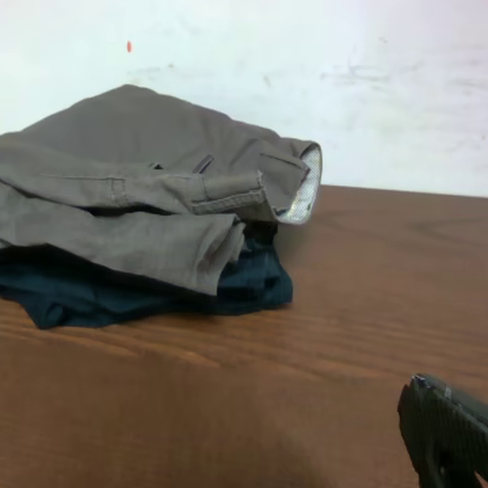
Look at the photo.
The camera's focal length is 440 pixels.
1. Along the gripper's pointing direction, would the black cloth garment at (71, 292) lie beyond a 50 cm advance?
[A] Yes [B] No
B
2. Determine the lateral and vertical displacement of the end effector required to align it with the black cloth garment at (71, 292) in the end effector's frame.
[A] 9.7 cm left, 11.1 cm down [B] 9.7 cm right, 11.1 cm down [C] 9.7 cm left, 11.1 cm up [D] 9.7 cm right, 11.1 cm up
A
